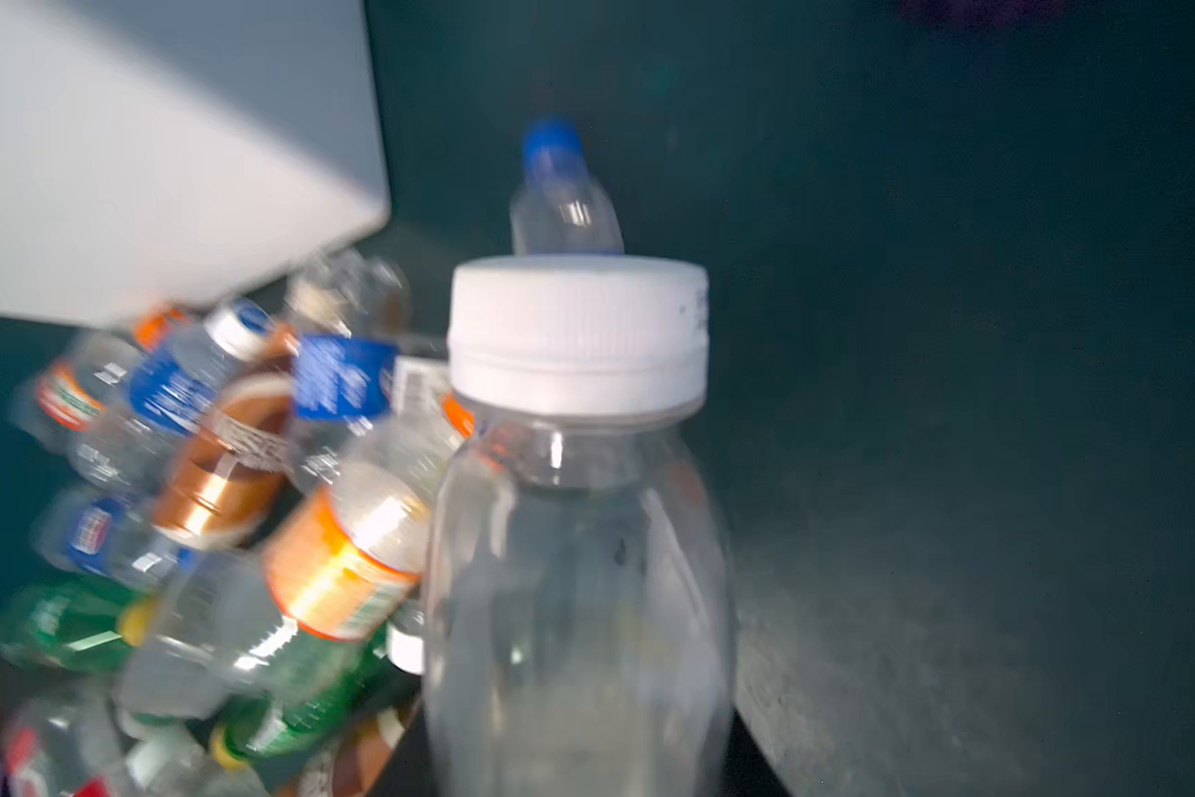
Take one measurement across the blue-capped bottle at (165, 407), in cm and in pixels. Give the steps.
True size ≈ 16.5 cm
Opposite edges: (98, 485), (255, 304)
Size in pixels = √((255 - 98)² + (485 - 304)²) = 240 px
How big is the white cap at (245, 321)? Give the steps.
True size ≈ 3.4 cm
Opposite edges: (220, 347), (259, 308)
Size in pixels = √((259 - 220)² + (347 - 308)²) = 55 px
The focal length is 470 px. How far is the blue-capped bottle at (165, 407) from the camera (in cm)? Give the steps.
Depth = focal length · true size / size in pixels = 470 · 16.5 / 240 = 32.3 cm
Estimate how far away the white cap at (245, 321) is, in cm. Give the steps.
Depth = focal length · true size / size in pixels = 470 · 3.4 / 55 = 29.1 cm
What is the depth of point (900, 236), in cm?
20.3
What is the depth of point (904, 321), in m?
0.20
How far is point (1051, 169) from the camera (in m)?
0.18
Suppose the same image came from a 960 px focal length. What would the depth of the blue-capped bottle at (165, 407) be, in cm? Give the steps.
Depth = focal length · true size / size in pixels = 960 · 16.5 / 240 = 66.0 cm
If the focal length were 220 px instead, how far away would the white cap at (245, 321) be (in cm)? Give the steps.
Depth = focal length · true size / size in pixels = 220 · 3.4 / 55 = 13.6 cm
